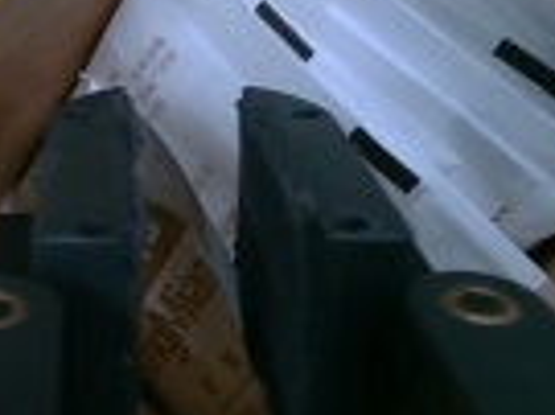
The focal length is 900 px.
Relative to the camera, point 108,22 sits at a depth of 12.8 cm.
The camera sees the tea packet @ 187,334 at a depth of 11.7 cm.
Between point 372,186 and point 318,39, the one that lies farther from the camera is point 318,39.
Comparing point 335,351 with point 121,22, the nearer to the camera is point 335,351.
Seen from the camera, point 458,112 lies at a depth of 11.1 cm.
